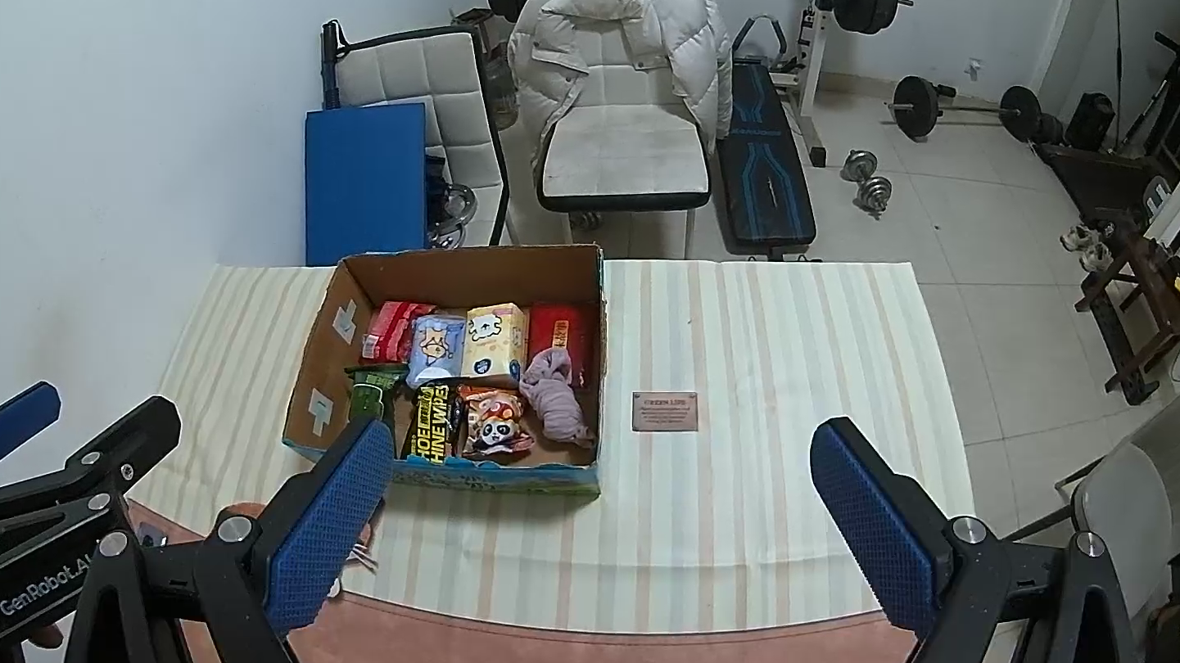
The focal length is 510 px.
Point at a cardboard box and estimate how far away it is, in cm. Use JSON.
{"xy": [460, 279], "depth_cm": 59.5}
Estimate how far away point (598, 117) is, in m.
1.378
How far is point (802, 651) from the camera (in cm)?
36.6
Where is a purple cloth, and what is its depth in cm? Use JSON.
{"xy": [546, 390], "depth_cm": 50.9}
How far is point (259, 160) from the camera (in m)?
0.828
